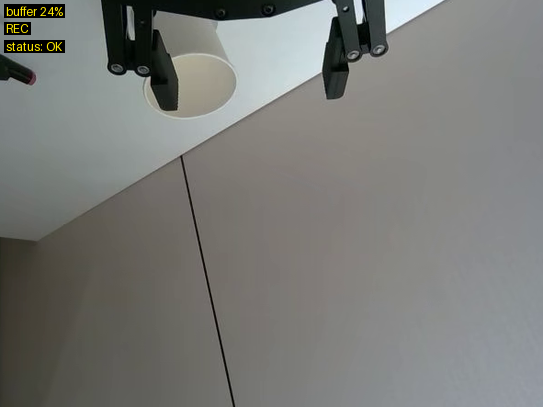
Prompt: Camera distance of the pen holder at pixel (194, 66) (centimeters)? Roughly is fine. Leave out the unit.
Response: 38

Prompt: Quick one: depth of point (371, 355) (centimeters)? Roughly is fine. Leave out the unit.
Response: 45

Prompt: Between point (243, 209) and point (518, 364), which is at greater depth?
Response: point (243, 209)

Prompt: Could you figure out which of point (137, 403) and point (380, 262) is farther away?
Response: point (137, 403)

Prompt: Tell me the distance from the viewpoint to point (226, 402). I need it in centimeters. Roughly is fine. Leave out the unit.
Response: 52

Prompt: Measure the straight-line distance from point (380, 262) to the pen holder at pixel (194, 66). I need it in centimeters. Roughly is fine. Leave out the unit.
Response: 32

